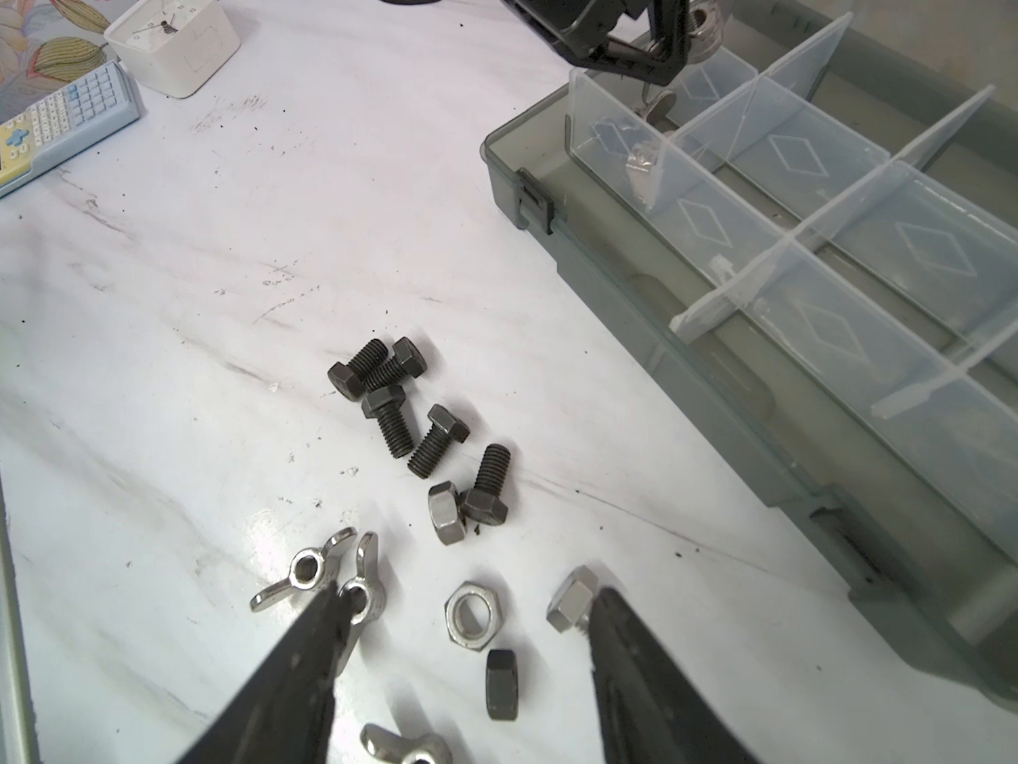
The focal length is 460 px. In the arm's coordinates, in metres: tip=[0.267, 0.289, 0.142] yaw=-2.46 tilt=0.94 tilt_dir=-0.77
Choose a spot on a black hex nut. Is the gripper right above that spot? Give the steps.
Black hex nut: pixel (503, 667)
Going straight down, the gripper lands at: (504, 602)
Gap right in the image ≈ 0.000 m
Gap up in the image ≈ -0.023 m
Image right, in the arm's axes = (cos(yaw), sin(yaw)) = (cos(-2.46), sin(-2.46)) = (-0.777, -0.630)
Image up, in the arm's axes = (-sin(yaw), cos(yaw)) = (0.630, -0.777)
Move = gap right * image right + gap up * image up = 0.000 * (-0.777, -0.630) + (-0.023) * (0.630, -0.777) = (-0.014, 0.018) m
Goal = tip + move = (0.267, 0.289) + (-0.014, 0.018) = (0.253, 0.307) m
Length of the move = sqrt((-0.014)^2 + 0.018^2) = 0.023 m
Lined up (within 0.02 m)? 0.023 >= 0.02, so no
